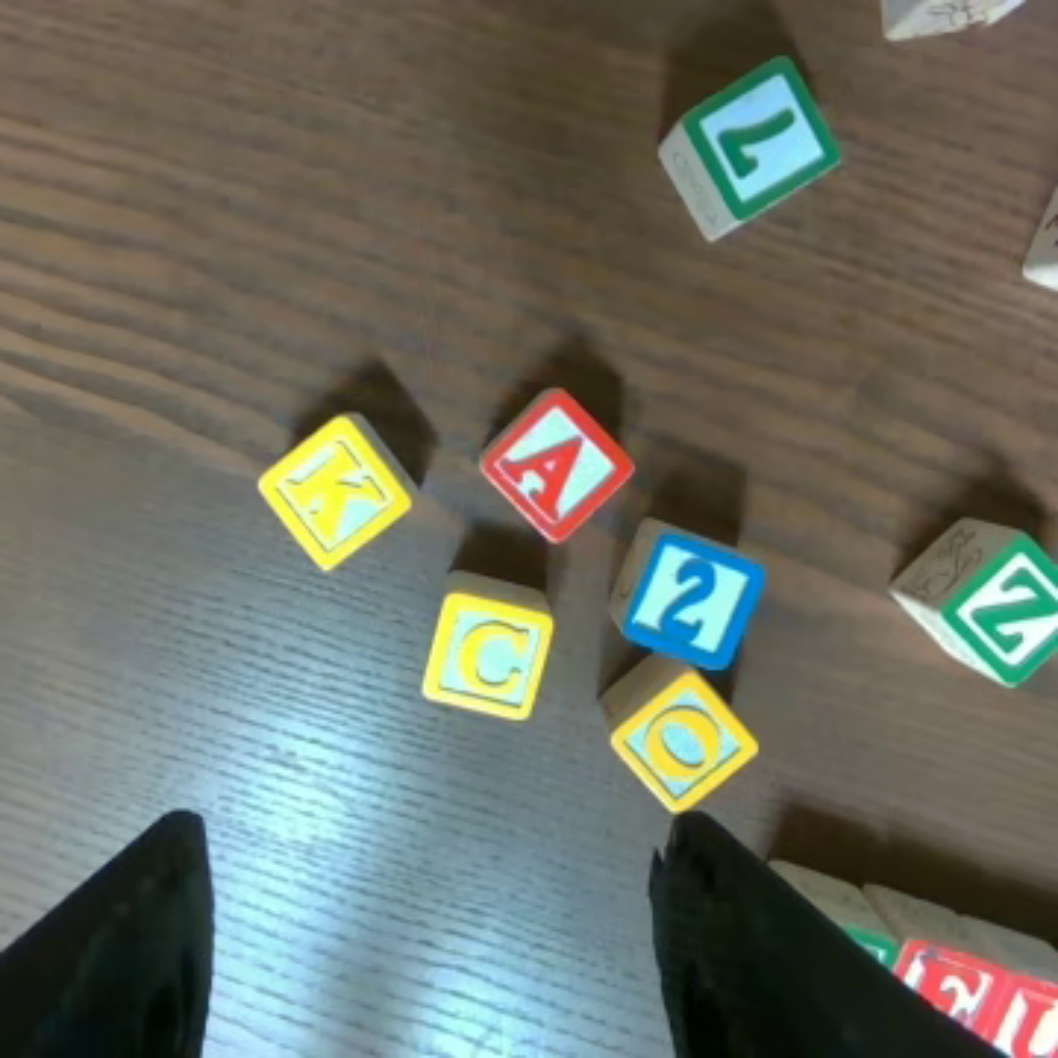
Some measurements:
> Estimate the real-world distance between the yellow block seen at (683, 739) and the yellow cube seen at (336, 489). Report lengths in cm. Format: JSON
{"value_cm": 11.3}
> Tell me the distance from the viewpoint to the yellow cube seen at (336, 489). Report lengths in cm. Format: JSON
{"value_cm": 24.7}
> How far into the scene is the yellow block seen at (683, 739), counting from the camera (cm)? Format: JSON
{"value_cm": 25.3}
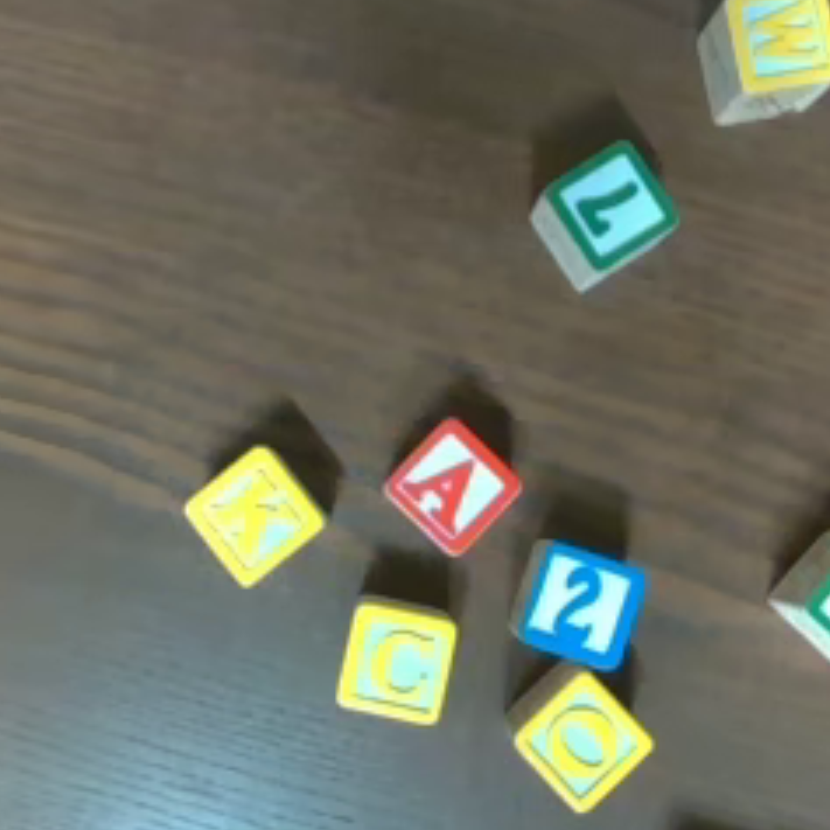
> Estimate the real-world distance between the yellow block seen at (583, 744) and the yellow cube seen at (253, 516). Report lengths in cm. Format: JSON
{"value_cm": 11.3}
> Tell me the distance from the viewpoint to the yellow block seen at (583, 744). Report lengths in cm. Format: JSON
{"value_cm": 32.2}
> How far into the scene is the yellow cube seen at (253, 516), counting from the camera (cm)? Format: JSON
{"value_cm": 32.7}
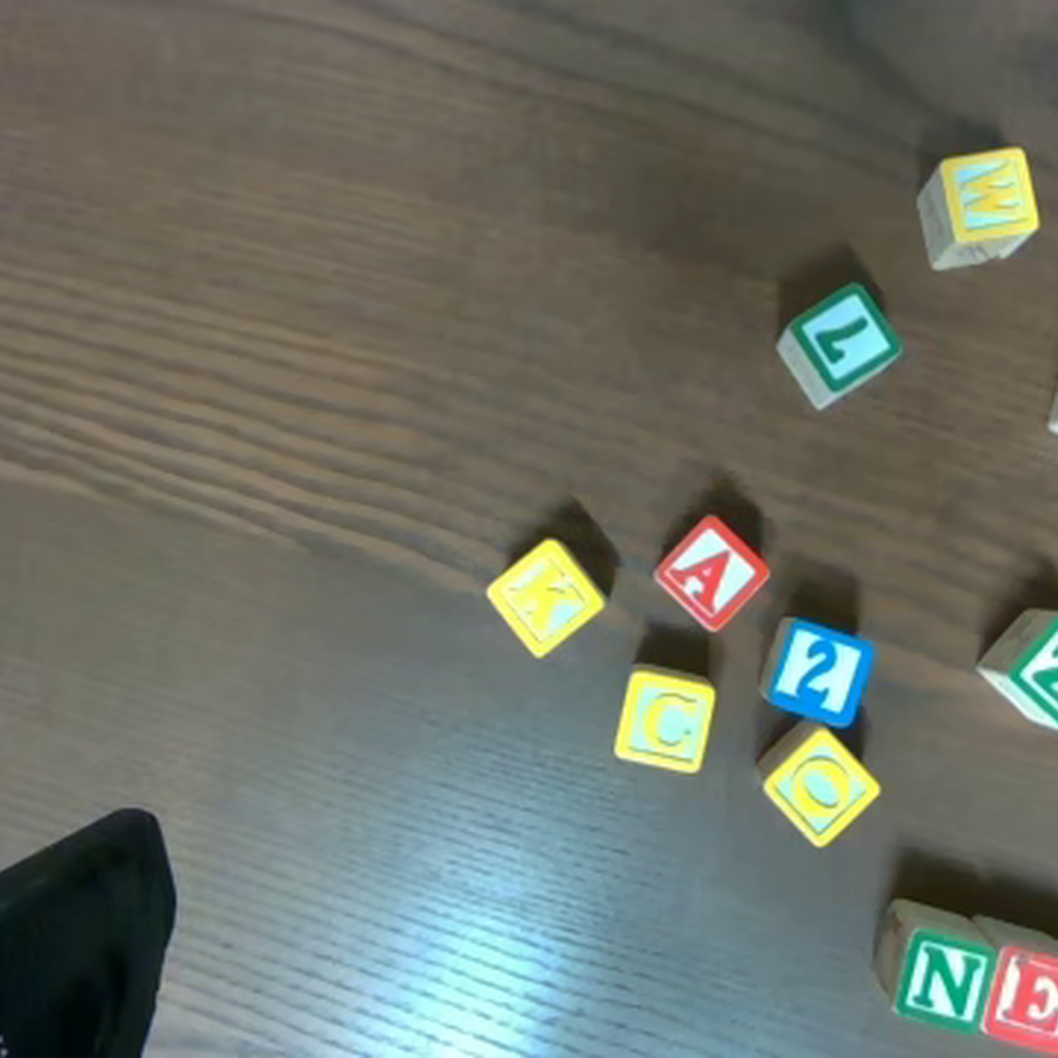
> Estimate the real-world distance between the yellow block seen at (821, 789) and the yellow cube seen at (545, 598). Report lengths in cm. Format: JSON
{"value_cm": 11.3}
> Tell me the distance from the viewpoint to the yellow cube seen at (545, 598). Report lengths in cm. Format: JSON
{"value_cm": 32.7}
> How far into the scene is the yellow block seen at (821, 789), counting from the camera (cm)? Format: JSON
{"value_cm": 32.2}
